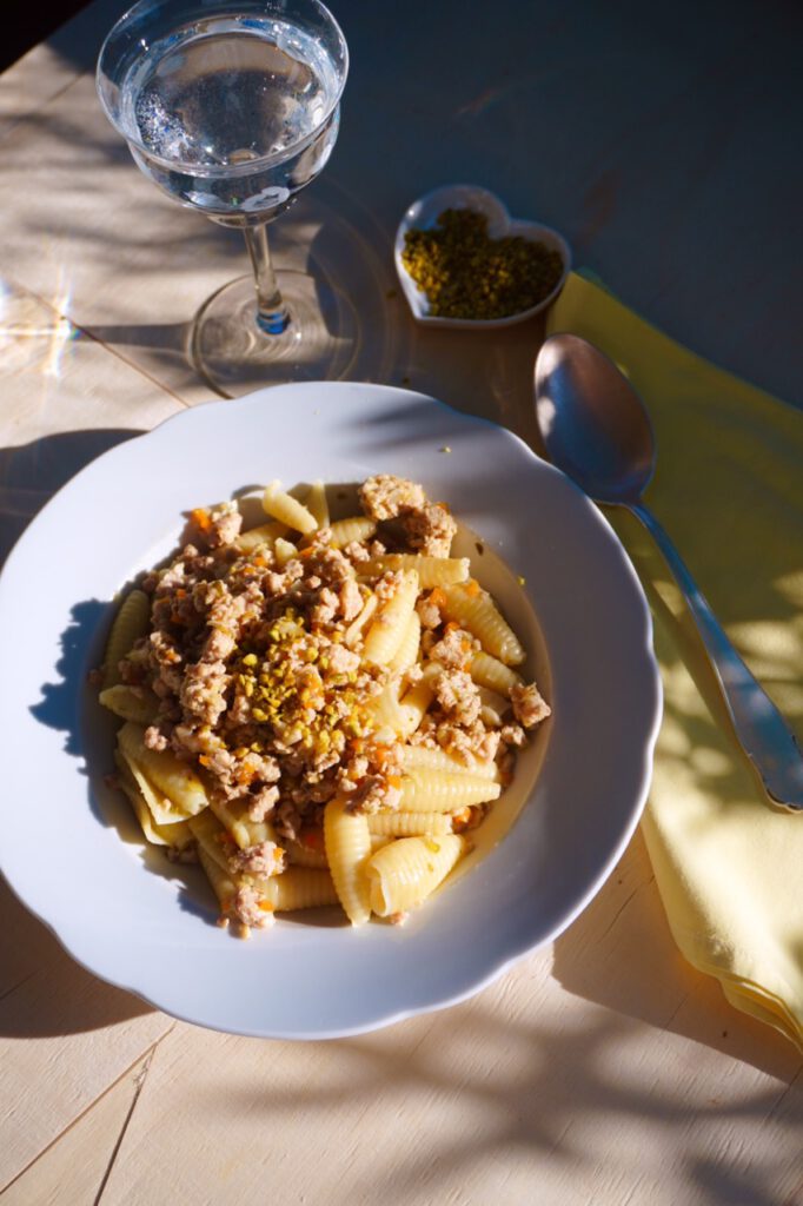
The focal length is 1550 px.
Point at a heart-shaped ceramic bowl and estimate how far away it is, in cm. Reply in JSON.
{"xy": [496, 231], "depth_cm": 61.3}
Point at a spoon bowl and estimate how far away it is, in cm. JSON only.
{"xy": [592, 419], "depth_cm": 57.4}
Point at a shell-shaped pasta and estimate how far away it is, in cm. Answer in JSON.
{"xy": [347, 857], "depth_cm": 48.4}
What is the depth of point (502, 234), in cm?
61.2
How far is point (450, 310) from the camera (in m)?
0.598
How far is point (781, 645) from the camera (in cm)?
54.1
